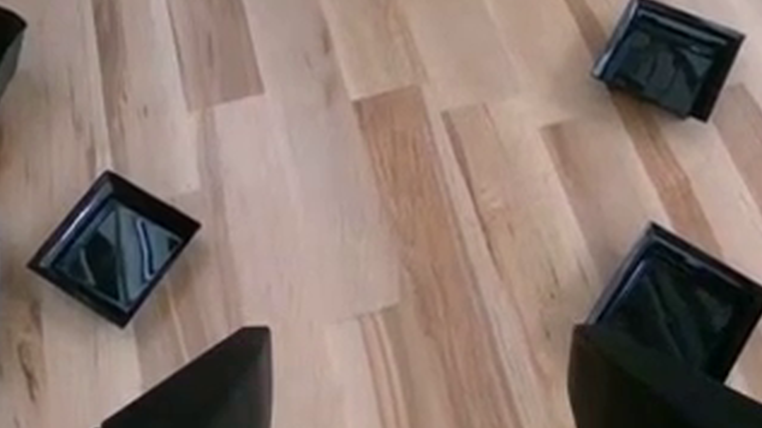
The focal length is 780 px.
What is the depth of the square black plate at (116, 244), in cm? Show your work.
Actual size ~ 6.1 cm
Opposite edges: (75, 297), (152, 195)
Size in the image = sqrt((152 - 75)**2 + (297 - 195)**2) = 128 px
Distance = focal length * actual size / size in the image = 780 * 6.1 / 128 = 37.2 cm
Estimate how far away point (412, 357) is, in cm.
36.2
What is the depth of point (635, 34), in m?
0.417
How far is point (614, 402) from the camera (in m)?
0.091
